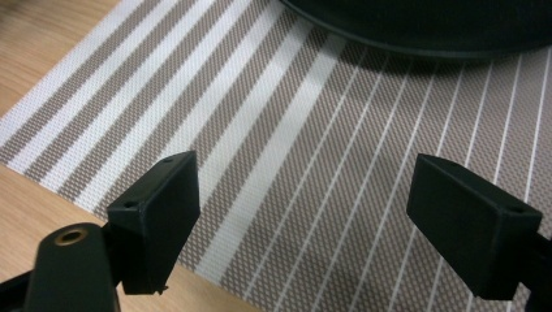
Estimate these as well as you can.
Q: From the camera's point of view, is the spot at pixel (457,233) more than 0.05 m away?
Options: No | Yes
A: Yes
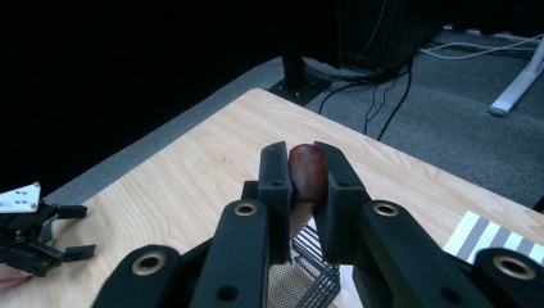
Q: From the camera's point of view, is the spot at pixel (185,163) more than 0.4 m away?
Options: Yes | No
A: Yes
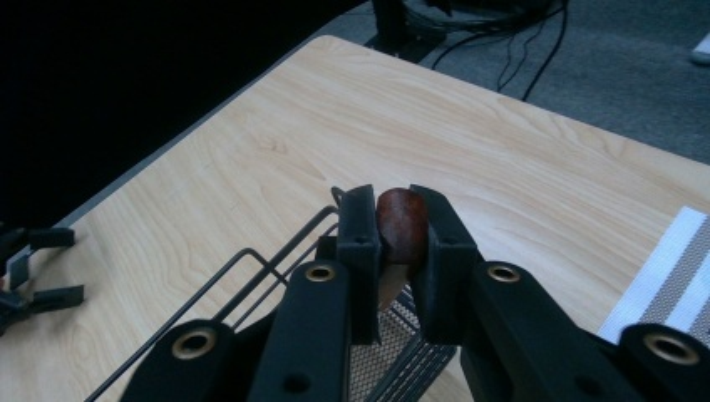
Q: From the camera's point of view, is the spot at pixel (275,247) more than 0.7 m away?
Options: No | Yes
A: No
